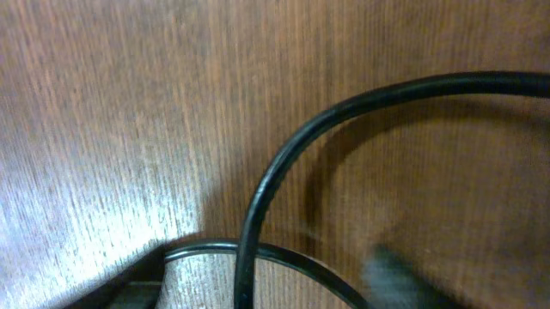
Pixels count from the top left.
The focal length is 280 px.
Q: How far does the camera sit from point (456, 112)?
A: approx. 8.3 cm
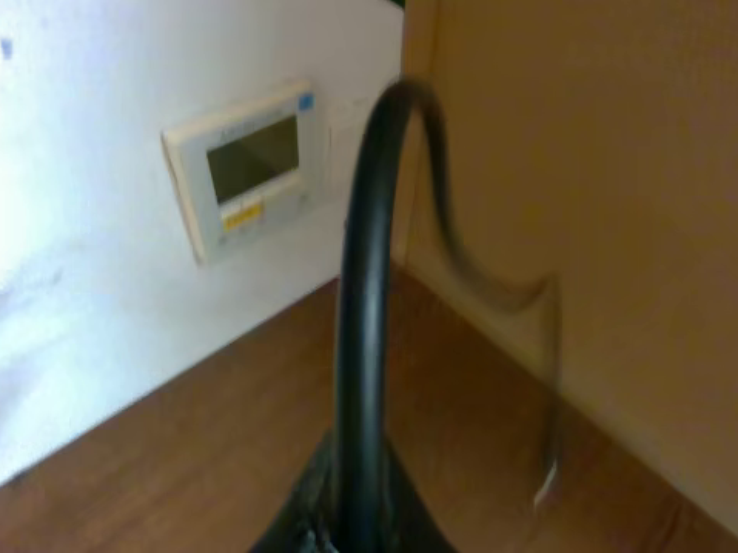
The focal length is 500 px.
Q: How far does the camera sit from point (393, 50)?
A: approx. 45.2 cm
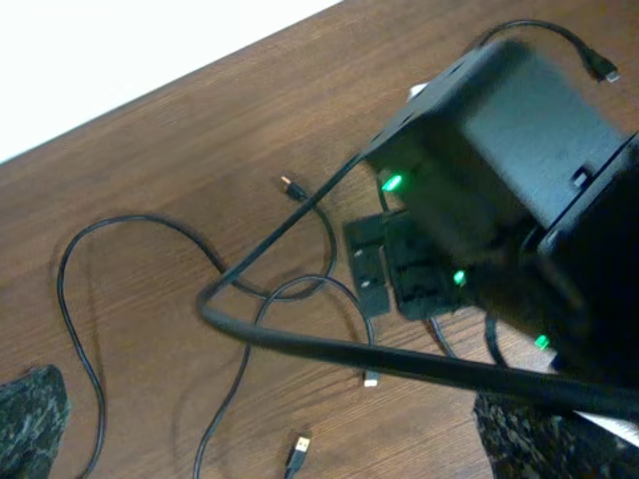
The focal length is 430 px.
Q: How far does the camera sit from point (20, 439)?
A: approx. 7.3 cm
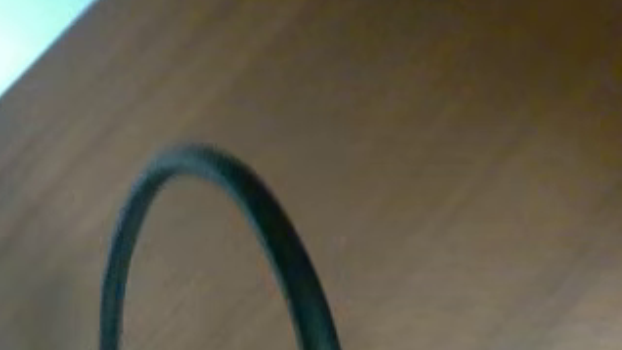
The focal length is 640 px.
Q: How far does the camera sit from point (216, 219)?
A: approx. 43.5 cm
